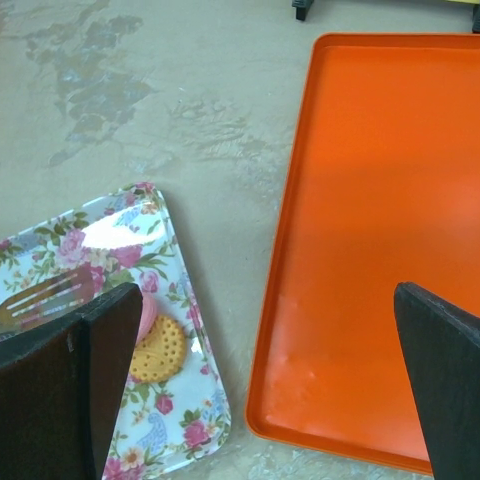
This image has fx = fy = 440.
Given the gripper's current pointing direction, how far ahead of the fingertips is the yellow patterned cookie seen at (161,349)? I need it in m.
~0.053 m.
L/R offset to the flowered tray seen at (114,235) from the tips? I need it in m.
0.126 m to the left.
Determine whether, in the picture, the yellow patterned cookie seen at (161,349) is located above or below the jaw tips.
Below.
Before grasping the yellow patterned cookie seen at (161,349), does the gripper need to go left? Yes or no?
Yes.
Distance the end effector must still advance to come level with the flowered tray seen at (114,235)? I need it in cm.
~14.6 cm.
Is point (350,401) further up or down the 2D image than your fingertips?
Down.
